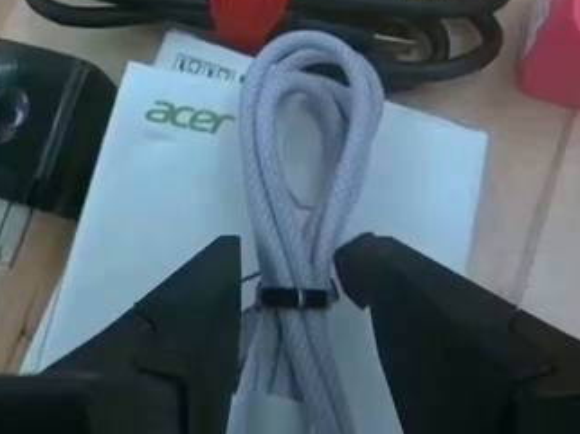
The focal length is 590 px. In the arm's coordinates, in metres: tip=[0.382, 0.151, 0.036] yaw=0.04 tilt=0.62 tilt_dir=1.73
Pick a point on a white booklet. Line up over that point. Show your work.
White booklet: at (166, 191)
Going straight down, the gripper lands at: (307, 257)
Gap right in the picture ≈ -0.031 m
Gap up in the picture ≈ 0.016 m
Picture right, in the arm's axes = (cos(yaw), sin(yaw)) = (cos(0.04), sin(0.04)) = (0.999, 0.040)
Picture up, in the arm's axes = (-sin(yaw), cos(yaw)) = (-0.040, 0.999)
Move = gap right · picture right + gap up · picture up = -0.031 · (0.999, 0.040) + 0.016 · (-0.040, 0.999) = (-0.032, 0.015) m
New position = tip + move = (0.382, 0.151) + (-0.032, 0.015) = (0.350, 0.166) m
Length of the move = √((-0.032)² + 0.015²) = 0.035 m
Lined up before moving (within 0.02 m)? 0.035 ≥ 0.02, so no
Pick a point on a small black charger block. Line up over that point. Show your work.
Small black charger block: at (22, 150)
Going straight down, the gripper lands at: (307, 257)
Gap right in the picture ≈ -0.067 m
Gap up in the picture ≈ 0.027 m
Picture right, in the arm's axes = (cos(yaw), sin(yaw)) = (cos(0.04), sin(0.04)) = (0.999, 0.040)
Picture up, in the arm's axes = (-sin(yaw), cos(yaw)) = (-0.040, 0.999)
Move = gap right · picture right + gap up · picture up = -0.067 · (0.999, 0.040) + 0.027 · (-0.040, 0.999) = (-0.068, 0.024) m
New position = tip + move = (0.382, 0.151) + (-0.068, 0.024) = (0.314, 0.175) m
Length of the move = √((-0.068)² + 0.024²) = 0.072 m
Lined up before moving (within 0.02 m)? 0.072 ≥ 0.02, so no
